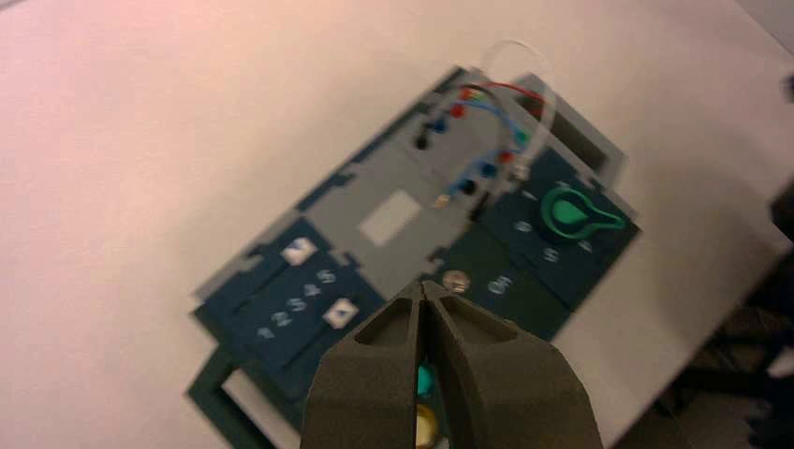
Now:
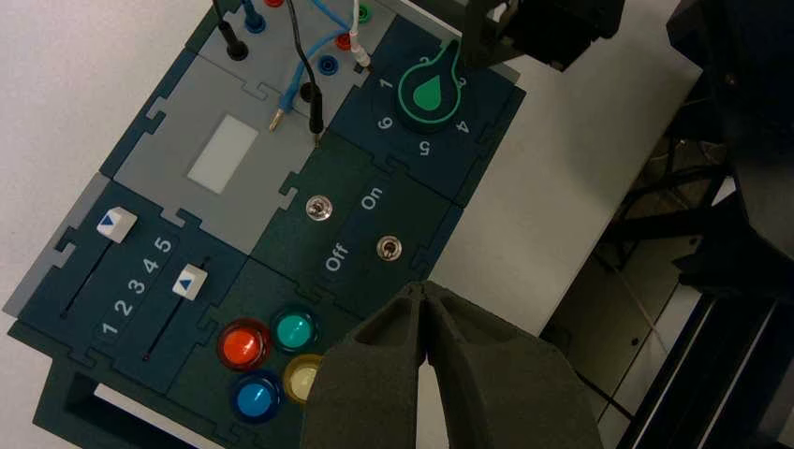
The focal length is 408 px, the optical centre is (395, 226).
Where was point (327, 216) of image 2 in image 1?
[462, 289]
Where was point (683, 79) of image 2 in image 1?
[772, 251]
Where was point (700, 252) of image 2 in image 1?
[773, 418]
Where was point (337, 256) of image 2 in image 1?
hidden
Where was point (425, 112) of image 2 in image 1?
[560, 226]
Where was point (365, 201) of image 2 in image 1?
[493, 285]
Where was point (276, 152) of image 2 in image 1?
[432, 227]
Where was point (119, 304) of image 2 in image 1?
[278, 315]
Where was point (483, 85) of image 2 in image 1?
[607, 216]
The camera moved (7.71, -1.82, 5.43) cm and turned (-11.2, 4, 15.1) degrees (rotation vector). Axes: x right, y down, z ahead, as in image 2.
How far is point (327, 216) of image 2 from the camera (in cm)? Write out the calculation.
Match in image 1: (462, 289)
Lens distortion: small
Without the rotation = (462, 289) rotated by (11.2, -4, -15.1) degrees = (436, 194)
Parallax in x = 436 − 327 = 109 px
Pixels from centre = 436 − 395 = 41 px
Depth = (focal length × move right − pixels from centre × move ahead) / parallax = (408 × 7.71 − 41 × 5.43) / 109 = (3145.68 − 222.63) / 109 = 2923.05 / 109 = 26.8 cm
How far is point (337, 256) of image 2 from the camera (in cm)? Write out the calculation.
Match in image 1: hidden, so can't triangulate
Depth by eye ≈ 27.0 cm
